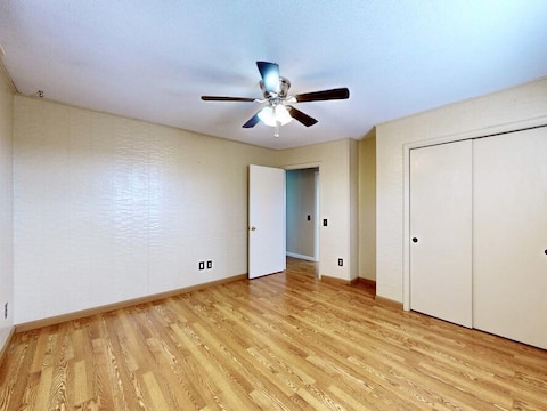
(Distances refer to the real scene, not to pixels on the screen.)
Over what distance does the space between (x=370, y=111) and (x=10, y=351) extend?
3980 millimetres

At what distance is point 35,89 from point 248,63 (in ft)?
6.71

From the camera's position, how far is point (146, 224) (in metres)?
3.23

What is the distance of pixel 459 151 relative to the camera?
8.19 ft

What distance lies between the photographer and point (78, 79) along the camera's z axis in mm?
2130

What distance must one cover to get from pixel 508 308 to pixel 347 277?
6.31ft

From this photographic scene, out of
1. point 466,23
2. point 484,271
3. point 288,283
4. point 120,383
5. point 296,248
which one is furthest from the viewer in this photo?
point 296,248

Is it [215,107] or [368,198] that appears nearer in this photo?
[215,107]

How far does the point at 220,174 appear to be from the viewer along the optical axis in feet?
13.0

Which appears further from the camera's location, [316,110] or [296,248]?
[296,248]

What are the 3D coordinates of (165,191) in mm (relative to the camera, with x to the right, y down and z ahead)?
(-1428, -191, 3403)

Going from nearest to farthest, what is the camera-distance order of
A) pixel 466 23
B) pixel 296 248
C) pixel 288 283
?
pixel 466 23 < pixel 288 283 < pixel 296 248

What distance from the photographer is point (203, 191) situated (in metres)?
3.78

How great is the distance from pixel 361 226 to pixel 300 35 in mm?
3111

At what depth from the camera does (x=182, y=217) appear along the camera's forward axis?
3.57 m

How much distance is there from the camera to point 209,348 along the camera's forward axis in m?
2.17

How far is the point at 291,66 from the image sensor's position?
6.08ft

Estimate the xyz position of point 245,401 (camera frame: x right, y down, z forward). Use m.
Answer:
(-0.17, 1.23, 1.58)

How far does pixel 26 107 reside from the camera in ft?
8.23

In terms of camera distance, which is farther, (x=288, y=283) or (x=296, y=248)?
(x=296, y=248)

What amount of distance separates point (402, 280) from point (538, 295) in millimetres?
1124

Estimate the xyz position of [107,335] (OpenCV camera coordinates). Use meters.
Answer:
(-1.55, 1.22, 2.42)

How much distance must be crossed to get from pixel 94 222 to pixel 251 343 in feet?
7.11
